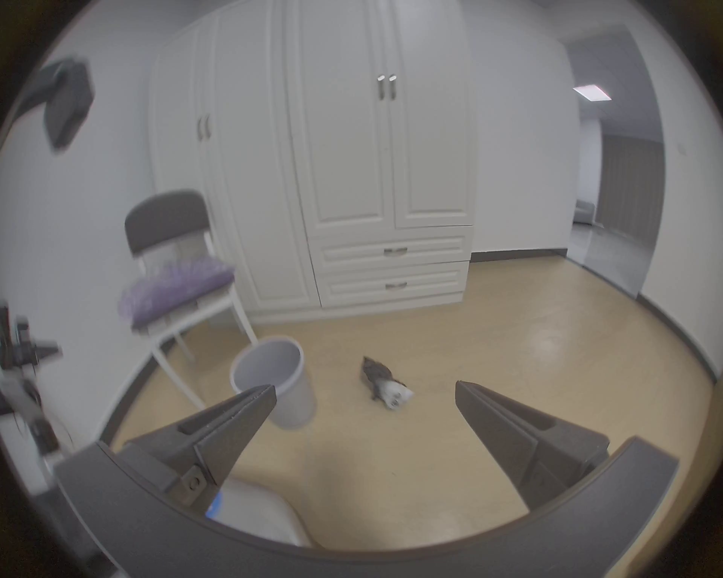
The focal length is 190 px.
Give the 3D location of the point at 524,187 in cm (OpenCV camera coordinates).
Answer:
(136.2, -84.7, 121.9)

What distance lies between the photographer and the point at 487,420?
0.062 m

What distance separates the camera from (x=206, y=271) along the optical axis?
0.507m

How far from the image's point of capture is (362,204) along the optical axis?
31.05 inches

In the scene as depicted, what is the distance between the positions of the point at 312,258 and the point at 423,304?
0.641 m

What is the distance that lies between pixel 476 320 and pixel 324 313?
80.9 centimetres

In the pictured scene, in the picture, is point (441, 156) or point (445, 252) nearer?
point (441, 156)

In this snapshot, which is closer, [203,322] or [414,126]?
[414,126]

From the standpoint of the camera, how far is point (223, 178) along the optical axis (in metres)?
0.683

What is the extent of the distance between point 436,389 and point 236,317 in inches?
42.24

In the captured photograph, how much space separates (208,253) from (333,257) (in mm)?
649

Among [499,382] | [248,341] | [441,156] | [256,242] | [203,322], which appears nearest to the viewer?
[499,382]

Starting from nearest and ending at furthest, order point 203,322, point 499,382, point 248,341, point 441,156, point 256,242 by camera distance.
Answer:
point 499,382
point 441,156
point 256,242
point 248,341
point 203,322

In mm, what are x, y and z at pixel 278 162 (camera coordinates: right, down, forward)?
(-341, -519, 681)

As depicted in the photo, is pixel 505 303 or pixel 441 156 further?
pixel 505 303

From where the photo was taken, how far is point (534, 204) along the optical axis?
128.6 cm

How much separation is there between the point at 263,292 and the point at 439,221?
3.104 feet

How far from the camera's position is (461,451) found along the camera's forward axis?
1.375ft

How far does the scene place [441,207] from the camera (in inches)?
31.52

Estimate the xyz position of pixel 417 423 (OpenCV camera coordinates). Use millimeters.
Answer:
(174, 422, 525)

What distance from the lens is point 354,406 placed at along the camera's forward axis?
603 mm

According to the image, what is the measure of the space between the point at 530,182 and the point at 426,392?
1831 millimetres

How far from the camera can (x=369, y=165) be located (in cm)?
71.2
